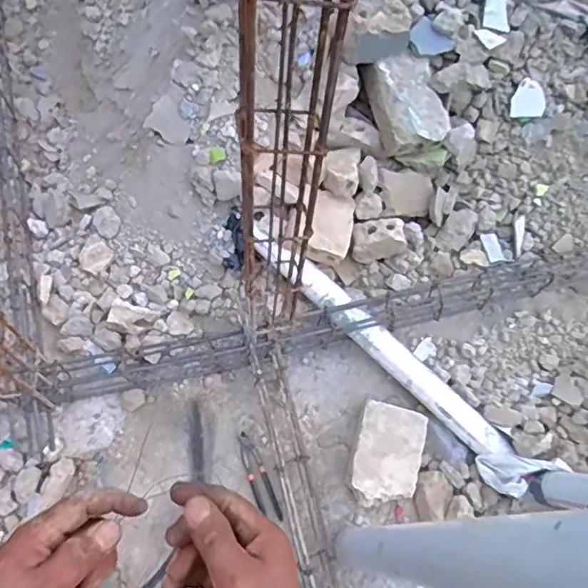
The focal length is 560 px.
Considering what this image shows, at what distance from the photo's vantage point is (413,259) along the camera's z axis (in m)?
1.515

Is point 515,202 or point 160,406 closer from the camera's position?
point 160,406

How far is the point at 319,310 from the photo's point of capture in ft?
4.547

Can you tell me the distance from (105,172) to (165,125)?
249mm

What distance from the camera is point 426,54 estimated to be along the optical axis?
1.417m

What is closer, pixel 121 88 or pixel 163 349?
pixel 163 349

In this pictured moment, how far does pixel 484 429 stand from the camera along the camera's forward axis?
4.332ft

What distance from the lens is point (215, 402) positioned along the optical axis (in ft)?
4.548

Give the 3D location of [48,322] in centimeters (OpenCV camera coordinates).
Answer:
(-62.3, 7.3, 141.7)

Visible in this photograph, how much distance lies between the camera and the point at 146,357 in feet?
4.505

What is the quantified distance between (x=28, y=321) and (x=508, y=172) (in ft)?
4.288

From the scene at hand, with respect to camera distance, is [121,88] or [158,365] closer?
[158,365]

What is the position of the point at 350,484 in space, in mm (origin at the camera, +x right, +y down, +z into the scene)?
(133, 454, 1325)

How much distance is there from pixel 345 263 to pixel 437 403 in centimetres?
44.0

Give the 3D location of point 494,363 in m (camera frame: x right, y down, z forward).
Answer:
(0.515, 0.179, 1.435)

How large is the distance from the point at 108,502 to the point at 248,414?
0.978 meters

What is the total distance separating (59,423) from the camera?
4.319 feet

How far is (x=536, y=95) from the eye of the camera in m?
1.436

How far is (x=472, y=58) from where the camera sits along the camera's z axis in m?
1.416

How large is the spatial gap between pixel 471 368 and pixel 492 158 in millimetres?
570

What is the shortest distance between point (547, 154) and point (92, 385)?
1310mm
